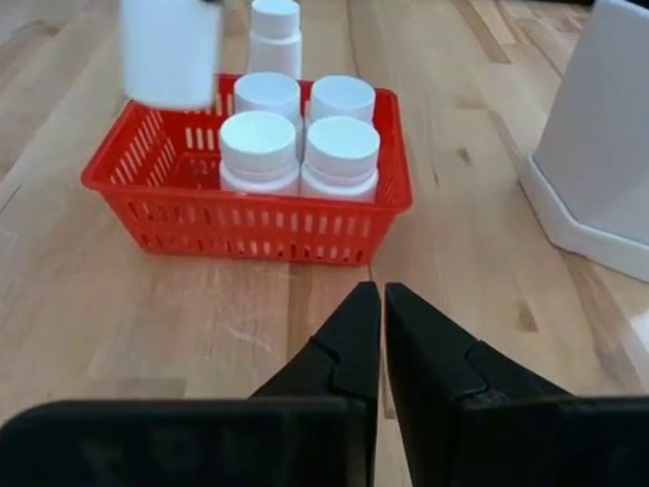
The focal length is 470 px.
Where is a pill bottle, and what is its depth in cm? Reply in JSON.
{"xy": [339, 178], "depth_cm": 22.2}
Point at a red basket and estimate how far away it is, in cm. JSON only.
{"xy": [152, 167], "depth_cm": 27.2}
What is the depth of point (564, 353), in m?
0.238
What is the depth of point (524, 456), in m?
0.044
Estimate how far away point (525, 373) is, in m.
0.065
